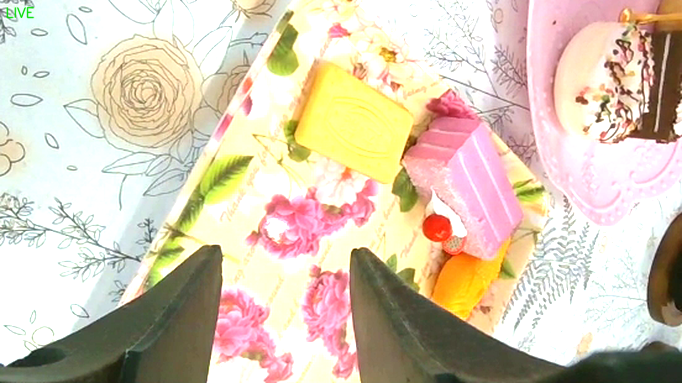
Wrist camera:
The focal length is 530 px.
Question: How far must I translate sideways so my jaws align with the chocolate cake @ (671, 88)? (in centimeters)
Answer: right 24.3

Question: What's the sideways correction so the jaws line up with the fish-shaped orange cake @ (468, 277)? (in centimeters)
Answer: right 9.2

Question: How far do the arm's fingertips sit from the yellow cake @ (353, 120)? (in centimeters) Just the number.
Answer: 9.2

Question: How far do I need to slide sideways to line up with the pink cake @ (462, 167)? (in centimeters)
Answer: right 7.8

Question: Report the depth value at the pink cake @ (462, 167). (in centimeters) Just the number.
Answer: 23.8

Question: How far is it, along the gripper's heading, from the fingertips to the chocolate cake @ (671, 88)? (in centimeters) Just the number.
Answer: 18.4

